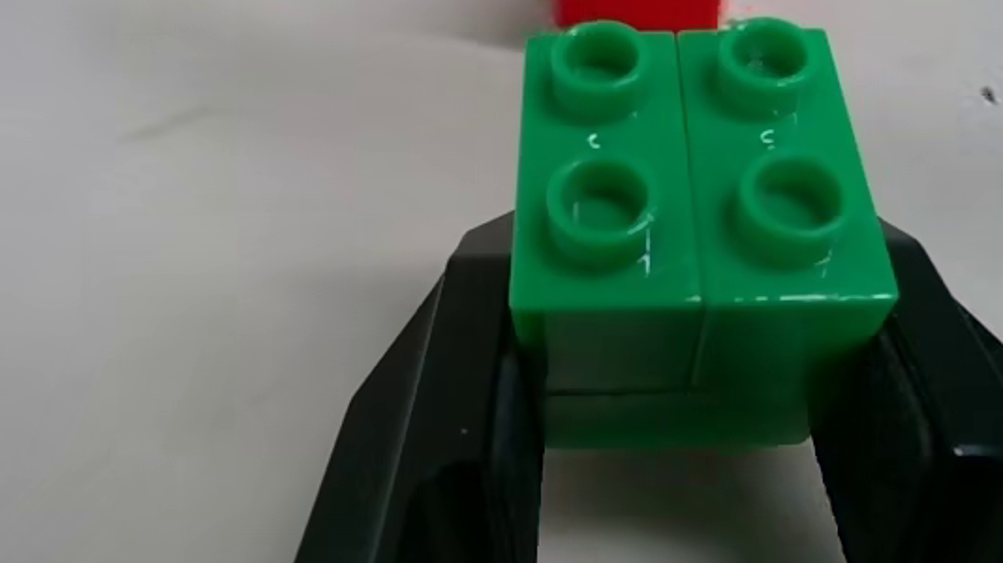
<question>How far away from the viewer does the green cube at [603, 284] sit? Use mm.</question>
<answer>66 millimeters</answer>
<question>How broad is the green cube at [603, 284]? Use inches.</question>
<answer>0.7 inches</answer>
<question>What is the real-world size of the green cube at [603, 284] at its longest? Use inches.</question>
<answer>1.5 inches</answer>
